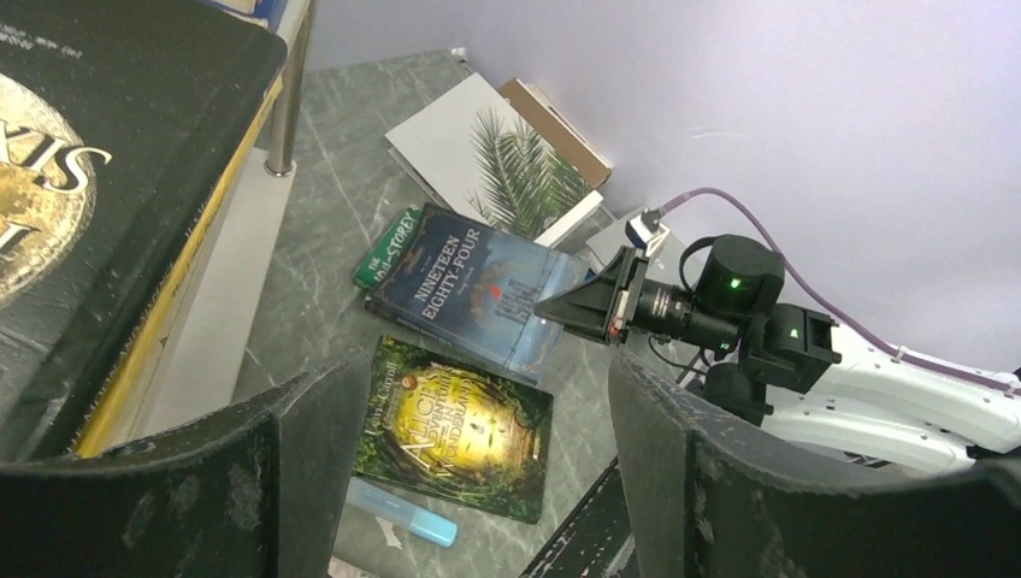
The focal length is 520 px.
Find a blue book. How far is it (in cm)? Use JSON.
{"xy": [482, 289], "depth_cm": 58.7}
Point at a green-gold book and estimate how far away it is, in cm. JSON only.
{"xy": [458, 428], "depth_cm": 56.6}
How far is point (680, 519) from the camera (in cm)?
8.6
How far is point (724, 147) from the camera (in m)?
0.779
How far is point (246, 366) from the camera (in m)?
0.520
